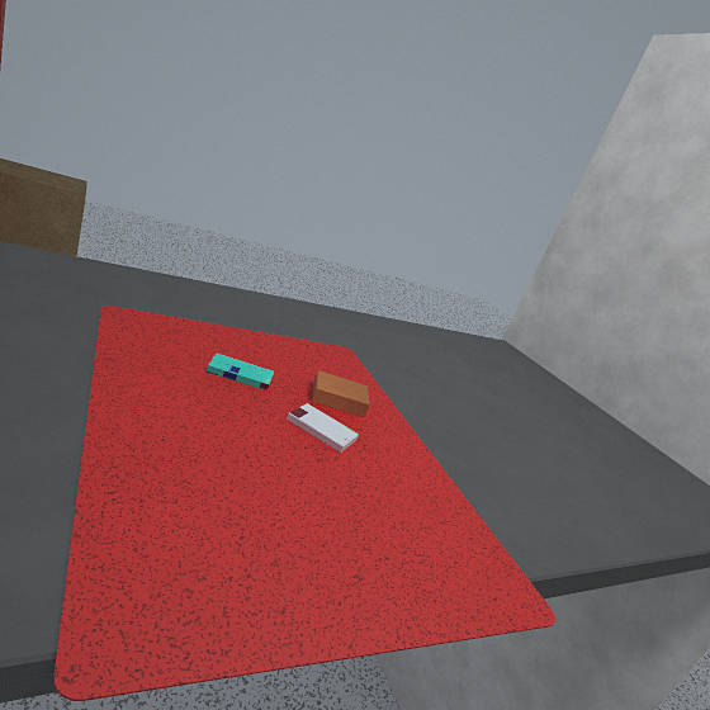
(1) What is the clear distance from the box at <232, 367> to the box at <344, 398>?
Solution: 4.6 centimetres.
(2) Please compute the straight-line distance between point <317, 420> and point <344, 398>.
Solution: 5.4 centimetres.
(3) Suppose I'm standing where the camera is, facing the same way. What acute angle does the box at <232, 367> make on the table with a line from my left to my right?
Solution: 0 deg.
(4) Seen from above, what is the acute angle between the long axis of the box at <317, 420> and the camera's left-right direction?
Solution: 27 deg.
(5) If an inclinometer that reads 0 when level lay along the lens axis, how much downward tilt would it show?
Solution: 21 deg.
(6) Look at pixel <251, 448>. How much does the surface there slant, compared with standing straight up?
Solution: 90 deg.
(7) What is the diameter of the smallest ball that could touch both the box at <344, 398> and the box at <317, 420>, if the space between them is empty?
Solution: 2.0 centimetres.
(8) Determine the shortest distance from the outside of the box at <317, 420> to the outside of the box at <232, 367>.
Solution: 4.2 centimetres.
